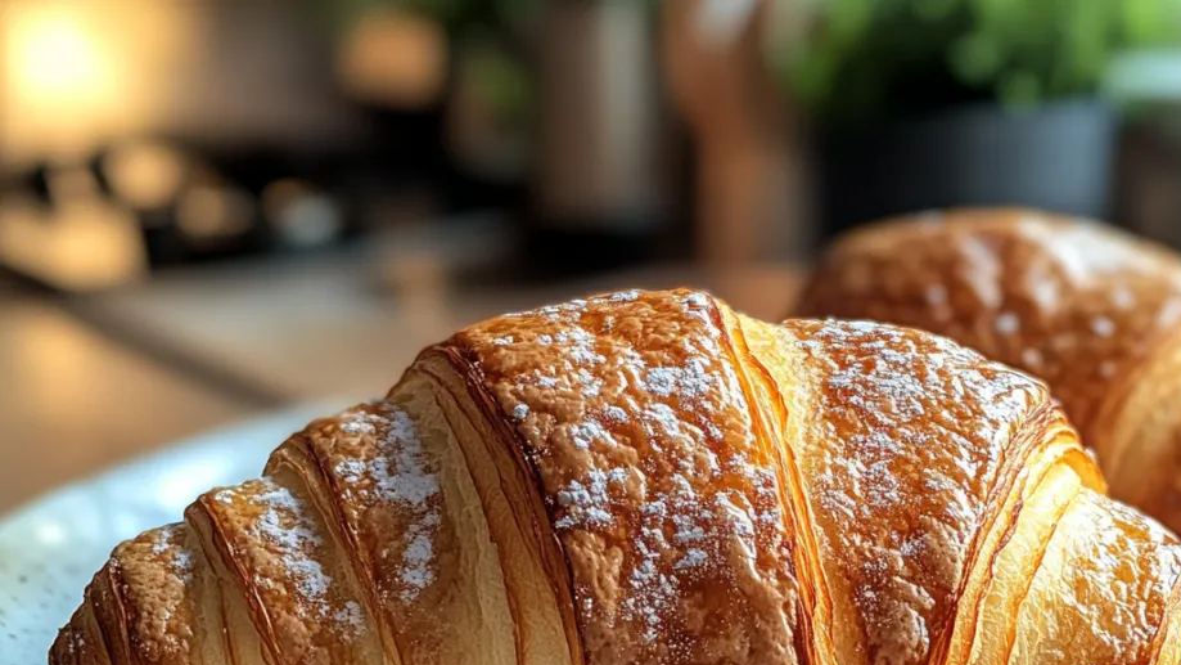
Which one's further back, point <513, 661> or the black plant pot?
The black plant pot is farther.

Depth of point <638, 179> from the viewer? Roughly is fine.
Close to 110 cm.

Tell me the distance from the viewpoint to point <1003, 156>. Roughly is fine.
Roughly 81 cm from the viewpoint.

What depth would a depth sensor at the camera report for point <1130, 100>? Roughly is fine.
88 cm from the camera.

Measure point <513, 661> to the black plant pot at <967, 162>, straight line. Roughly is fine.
Close to 38 cm.

